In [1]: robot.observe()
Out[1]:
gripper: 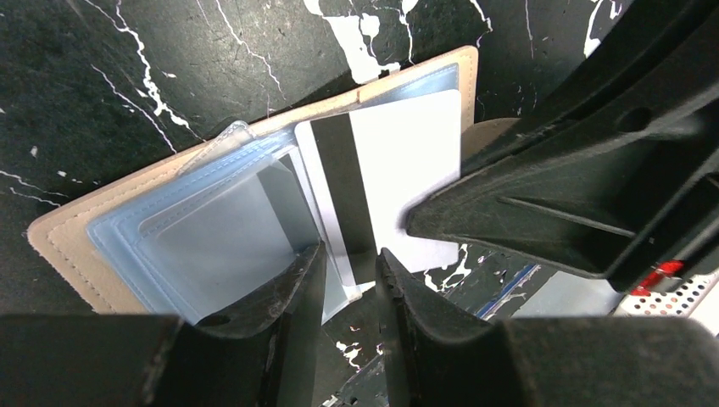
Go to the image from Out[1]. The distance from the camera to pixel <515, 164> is 12.7 cm.
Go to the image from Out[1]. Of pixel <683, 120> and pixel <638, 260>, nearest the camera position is pixel <683, 120>.
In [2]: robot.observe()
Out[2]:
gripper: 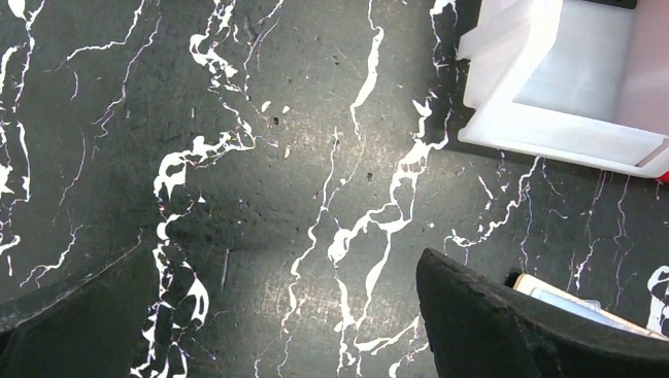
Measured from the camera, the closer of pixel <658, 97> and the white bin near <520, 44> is the white bin near <520, 44>.
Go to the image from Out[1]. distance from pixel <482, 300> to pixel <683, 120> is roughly 21.7 cm
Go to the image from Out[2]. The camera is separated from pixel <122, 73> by 23.9 cm.
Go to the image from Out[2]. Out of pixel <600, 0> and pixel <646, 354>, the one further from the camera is pixel <600, 0>.
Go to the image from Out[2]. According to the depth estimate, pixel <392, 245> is 27.4 cm from the camera.
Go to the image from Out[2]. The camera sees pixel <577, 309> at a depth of 29.2 cm.
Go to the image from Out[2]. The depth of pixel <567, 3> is 28.9 cm.
